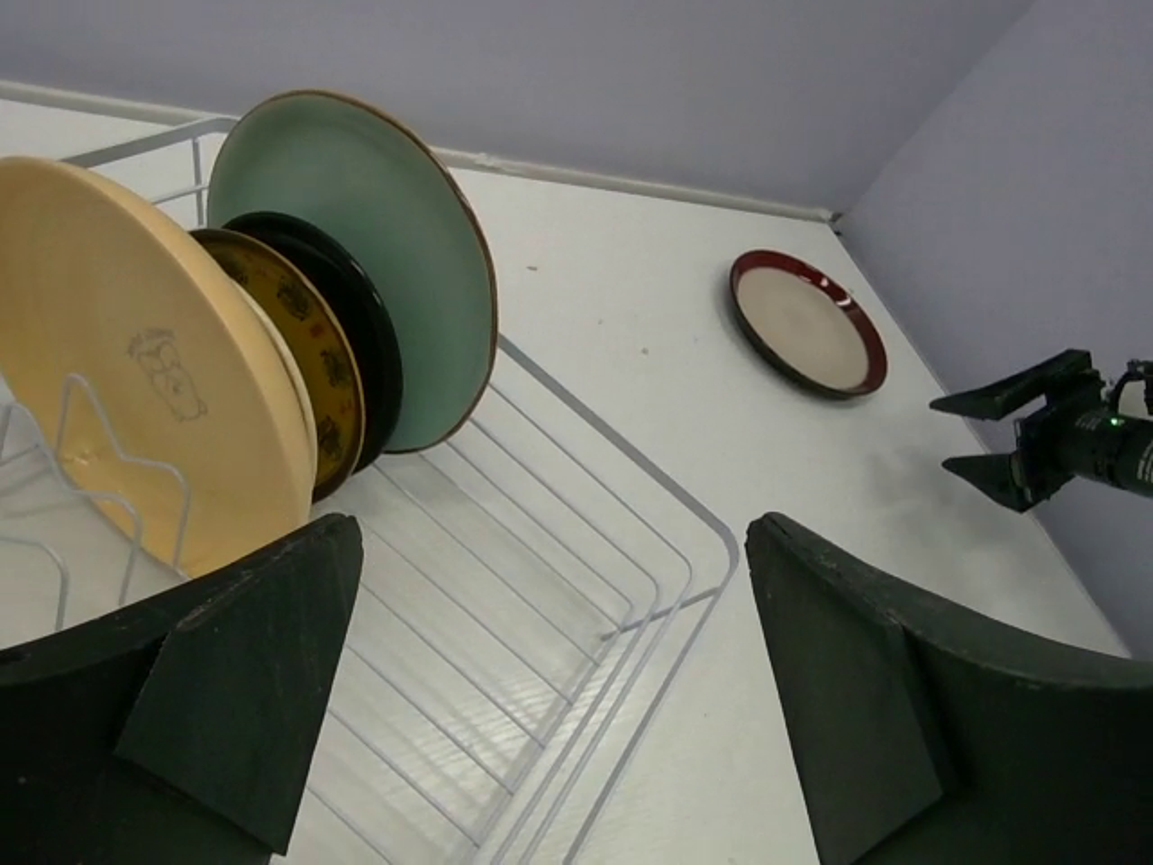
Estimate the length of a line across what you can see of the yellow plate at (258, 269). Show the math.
True size: about 12.1 cm
Edge pixels: (246, 235), (352, 467)
Size in pixels = sqrt((352 - 246)^2 + (467 - 235)^2) = 255 px
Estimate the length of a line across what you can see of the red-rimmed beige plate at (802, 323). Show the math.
True size: about 20.1 cm
Edge pixels: (739, 258), (873, 392)
Size in pixels = sqrt((873 - 739)^2 + (392 - 258)^2) = 190 px
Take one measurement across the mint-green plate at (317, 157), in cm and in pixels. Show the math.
True size: about 18.6 cm
Edge pixels: (256, 106), (480, 393)
Size in pixels = sqrt((480 - 256)^2 + (393 - 106)^2) = 364 px
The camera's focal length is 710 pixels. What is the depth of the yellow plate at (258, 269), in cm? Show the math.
Depth = focal length * true size / size in pixels = 710 * 12.1 / 255 = 33.7 cm
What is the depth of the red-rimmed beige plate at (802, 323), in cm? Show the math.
Depth = focal length * true size / size in pixels = 710 * 20.1 / 190 = 75.1 cm
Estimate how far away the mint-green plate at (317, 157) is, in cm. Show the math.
Depth = focal length * true size / size in pixels = 710 * 18.6 / 364 = 36.3 cm
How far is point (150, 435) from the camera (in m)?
0.32
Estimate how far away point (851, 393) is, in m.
0.71
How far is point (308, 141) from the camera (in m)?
0.35
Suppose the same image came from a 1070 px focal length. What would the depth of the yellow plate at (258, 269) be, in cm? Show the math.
Depth = focal length * true size / size in pixels = 1070 * 12.1 / 255 = 50.8 cm
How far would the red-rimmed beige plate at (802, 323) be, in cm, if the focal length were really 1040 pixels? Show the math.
Depth = focal length * true size / size in pixels = 1040 * 20.1 / 190 = 110.0 cm
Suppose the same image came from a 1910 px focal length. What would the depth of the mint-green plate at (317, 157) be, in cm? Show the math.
Depth = focal length * true size / size in pixels = 1910 * 18.6 / 364 = 97.6 cm
